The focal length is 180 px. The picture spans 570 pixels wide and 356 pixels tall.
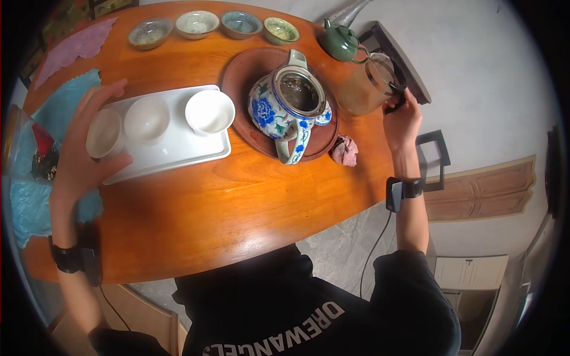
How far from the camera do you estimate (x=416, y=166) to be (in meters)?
0.29

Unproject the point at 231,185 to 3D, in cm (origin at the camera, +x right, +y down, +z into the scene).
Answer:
(-7.4, 1.9, 26.8)

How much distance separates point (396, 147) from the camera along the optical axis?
0.30 meters

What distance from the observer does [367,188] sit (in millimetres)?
412

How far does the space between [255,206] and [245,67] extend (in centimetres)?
24.2

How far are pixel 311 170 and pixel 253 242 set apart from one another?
0.556 feet

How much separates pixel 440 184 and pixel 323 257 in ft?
4.33

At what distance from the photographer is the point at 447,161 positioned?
1.31m

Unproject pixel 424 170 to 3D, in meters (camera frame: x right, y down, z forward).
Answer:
(1.561, -0.017, 1.529)

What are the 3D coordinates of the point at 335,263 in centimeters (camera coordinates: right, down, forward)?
(42.7, 70.7, 124.6)

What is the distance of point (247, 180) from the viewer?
28.1cm

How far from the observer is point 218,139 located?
0.26 meters

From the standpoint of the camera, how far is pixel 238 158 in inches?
11.11

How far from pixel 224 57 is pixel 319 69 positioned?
0.22 meters

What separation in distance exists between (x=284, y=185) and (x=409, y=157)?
245 millimetres

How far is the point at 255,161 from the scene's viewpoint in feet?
0.96

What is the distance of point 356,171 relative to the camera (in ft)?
1.31

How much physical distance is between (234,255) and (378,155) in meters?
0.44
